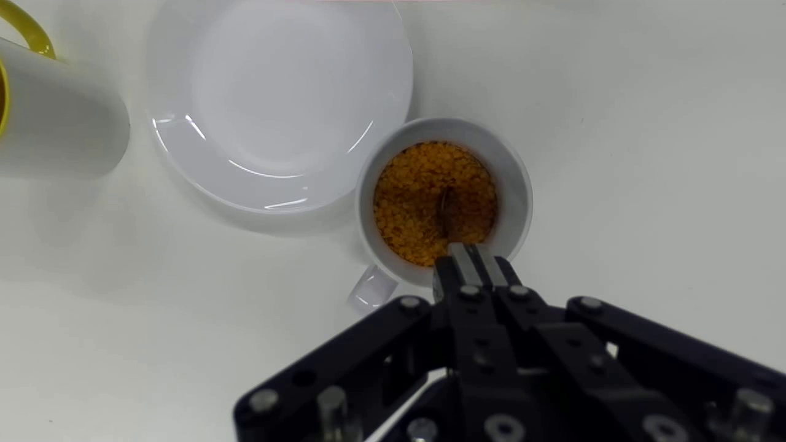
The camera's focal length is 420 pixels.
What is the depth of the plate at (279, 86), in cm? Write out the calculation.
True span ≈ 18.5 cm
Edges: (148, 108), (408, 108)
Span in pixels = 408 - 148 = 260 px
Depth = focal length · true span / span in pixels = 420 · 18.5 / 260 = 29.9 cm
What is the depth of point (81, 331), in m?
0.319
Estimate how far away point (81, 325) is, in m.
0.319
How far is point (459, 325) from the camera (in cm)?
10.0
